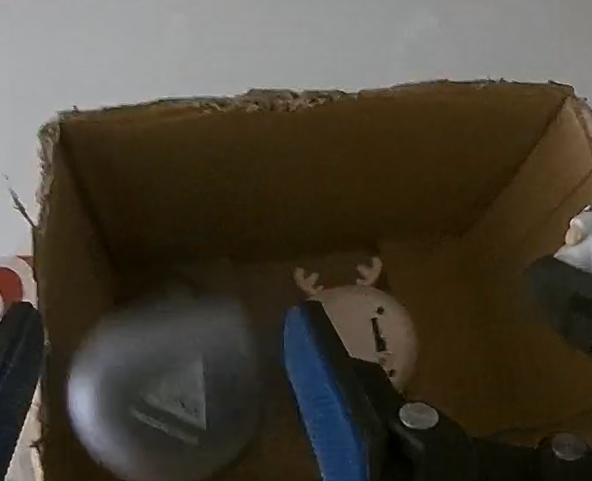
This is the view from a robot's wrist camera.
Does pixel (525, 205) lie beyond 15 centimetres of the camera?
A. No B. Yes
B
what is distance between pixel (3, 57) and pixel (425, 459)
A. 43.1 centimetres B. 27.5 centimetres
A
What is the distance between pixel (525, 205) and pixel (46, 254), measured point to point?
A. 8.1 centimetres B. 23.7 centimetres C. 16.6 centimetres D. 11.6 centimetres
B
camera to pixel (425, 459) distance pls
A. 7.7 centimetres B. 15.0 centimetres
A
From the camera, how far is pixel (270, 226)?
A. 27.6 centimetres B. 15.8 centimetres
A
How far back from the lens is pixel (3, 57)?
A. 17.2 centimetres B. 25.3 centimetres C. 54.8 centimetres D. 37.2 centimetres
D
